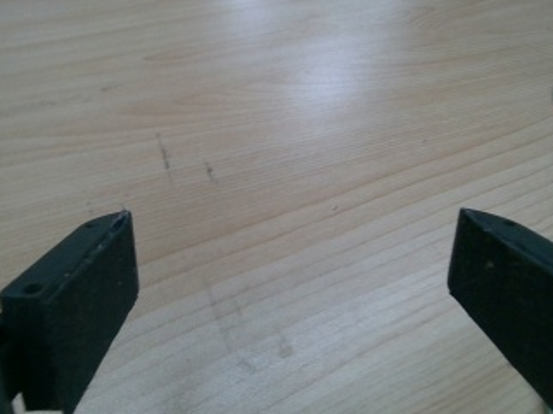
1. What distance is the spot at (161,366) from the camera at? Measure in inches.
5.7 in
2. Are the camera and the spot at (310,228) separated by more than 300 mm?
no
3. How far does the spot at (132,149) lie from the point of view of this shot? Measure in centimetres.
21.5 cm
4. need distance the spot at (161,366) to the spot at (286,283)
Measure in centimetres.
6.3 cm
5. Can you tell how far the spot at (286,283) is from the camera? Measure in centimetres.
17.1 cm
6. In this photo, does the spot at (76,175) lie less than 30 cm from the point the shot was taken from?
yes
